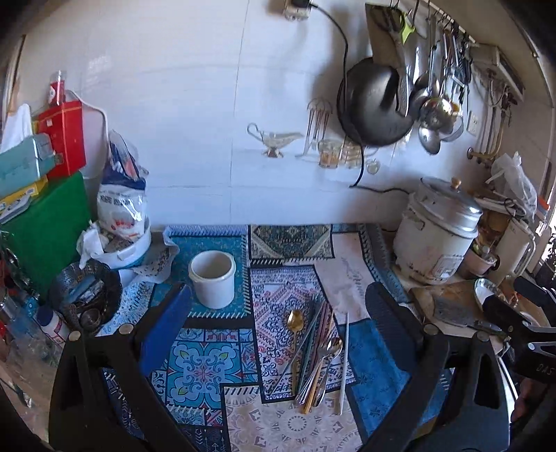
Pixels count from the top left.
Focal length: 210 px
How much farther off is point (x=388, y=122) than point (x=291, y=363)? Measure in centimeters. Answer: Around 8.4 cm, I think.
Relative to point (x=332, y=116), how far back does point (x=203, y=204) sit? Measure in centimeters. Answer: 7.5 cm behind.
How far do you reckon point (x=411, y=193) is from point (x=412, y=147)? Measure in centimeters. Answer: About 14.3 cm, straight-line.
